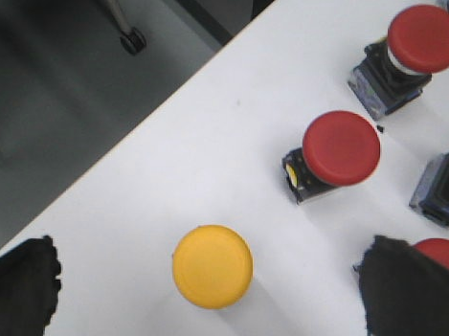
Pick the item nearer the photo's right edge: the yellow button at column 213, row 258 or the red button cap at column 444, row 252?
the red button cap
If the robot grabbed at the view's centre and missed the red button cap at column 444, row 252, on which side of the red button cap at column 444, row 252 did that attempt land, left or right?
left
